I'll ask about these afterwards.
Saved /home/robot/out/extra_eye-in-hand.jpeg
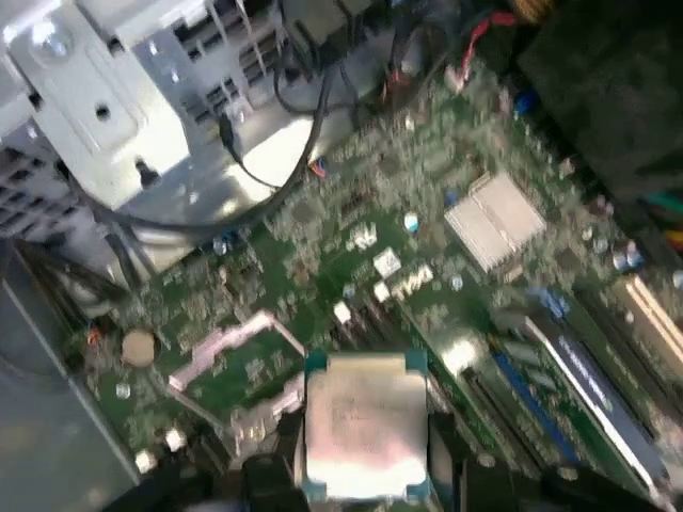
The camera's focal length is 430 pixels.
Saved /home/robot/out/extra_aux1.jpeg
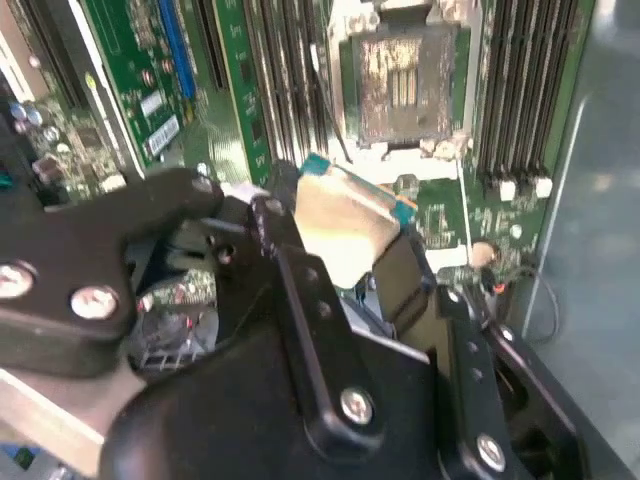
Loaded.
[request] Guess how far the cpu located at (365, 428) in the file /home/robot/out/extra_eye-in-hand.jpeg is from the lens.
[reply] About 0.150 m.
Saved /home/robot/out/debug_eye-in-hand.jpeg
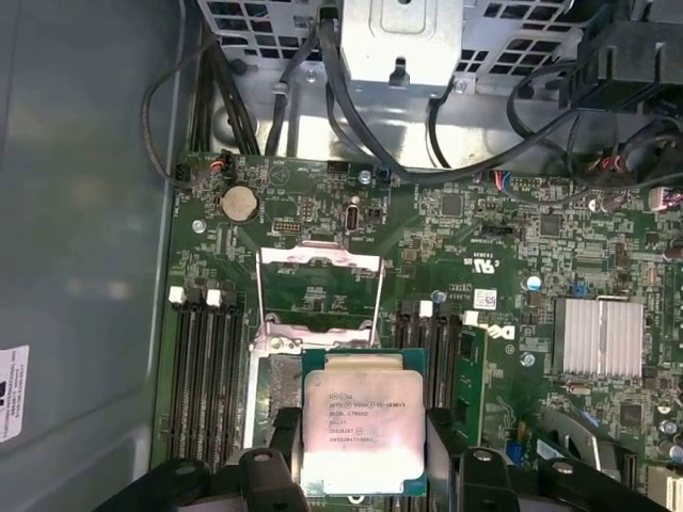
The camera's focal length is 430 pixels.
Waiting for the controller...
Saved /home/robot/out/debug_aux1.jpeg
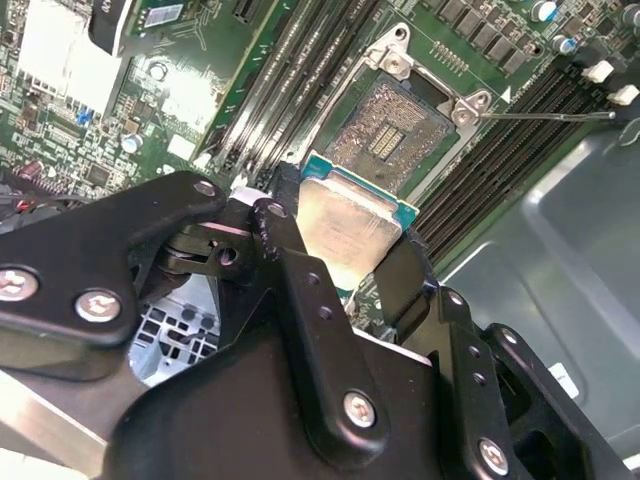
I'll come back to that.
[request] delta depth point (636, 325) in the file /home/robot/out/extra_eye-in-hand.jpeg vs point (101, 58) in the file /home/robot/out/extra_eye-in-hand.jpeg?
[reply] About 0.067 m.
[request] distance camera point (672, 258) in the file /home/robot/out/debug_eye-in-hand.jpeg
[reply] About 0.244 m.
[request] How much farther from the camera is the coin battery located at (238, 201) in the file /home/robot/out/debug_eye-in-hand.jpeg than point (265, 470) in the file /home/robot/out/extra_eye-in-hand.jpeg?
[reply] 0.139 m.
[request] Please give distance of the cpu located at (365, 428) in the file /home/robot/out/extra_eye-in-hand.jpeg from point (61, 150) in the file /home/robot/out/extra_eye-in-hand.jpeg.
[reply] About 0.162 m.
